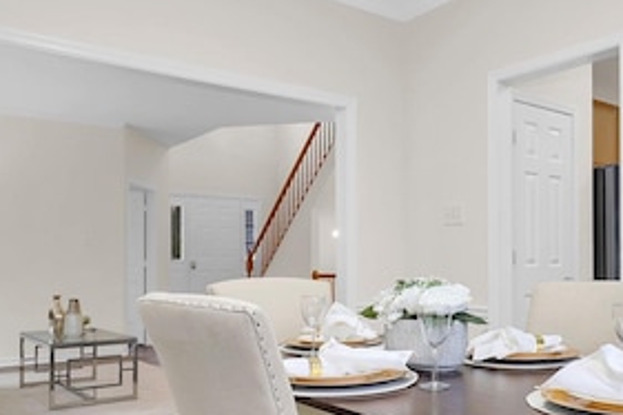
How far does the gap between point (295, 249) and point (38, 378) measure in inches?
161

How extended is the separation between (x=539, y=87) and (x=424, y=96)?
74 centimetres

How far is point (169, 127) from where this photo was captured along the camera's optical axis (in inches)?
300

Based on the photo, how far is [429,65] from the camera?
411cm

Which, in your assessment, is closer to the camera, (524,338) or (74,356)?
(524,338)

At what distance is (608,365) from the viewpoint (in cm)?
125

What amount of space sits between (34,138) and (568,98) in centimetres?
534

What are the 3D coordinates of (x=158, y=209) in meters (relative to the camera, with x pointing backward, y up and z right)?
(-8.29, -0.06, -1.77)

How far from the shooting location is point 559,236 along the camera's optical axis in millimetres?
3956

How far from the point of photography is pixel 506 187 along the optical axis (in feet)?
11.8

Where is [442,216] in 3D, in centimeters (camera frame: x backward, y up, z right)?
(-391, -6, 81)

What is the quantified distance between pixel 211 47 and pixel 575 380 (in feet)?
9.44

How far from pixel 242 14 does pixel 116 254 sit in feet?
14.5

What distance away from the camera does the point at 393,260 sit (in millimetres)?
4125

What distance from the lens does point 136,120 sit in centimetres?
737

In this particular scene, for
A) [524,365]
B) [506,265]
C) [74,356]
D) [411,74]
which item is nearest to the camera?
[524,365]

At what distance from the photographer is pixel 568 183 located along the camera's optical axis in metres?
4.06

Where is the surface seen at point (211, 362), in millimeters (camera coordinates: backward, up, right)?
(-1247, -294, -179)

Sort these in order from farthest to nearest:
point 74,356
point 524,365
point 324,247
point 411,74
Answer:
point 324,247
point 74,356
point 411,74
point 524,365

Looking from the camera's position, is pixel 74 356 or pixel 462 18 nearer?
pixel 462 18

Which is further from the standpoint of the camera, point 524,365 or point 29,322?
point 29,322

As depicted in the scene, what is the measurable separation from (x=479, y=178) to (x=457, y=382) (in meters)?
2.31

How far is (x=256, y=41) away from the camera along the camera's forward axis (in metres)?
3.78
